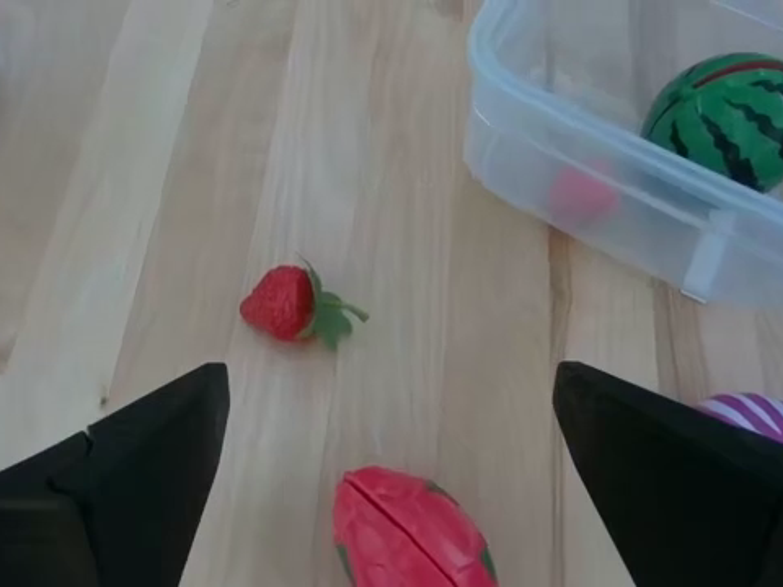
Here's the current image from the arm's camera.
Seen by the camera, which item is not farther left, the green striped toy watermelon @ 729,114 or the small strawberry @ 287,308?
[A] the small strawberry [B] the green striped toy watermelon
[B] the green striped toy watermelon
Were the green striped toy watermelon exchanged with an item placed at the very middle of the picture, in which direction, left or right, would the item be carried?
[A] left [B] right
[B] right
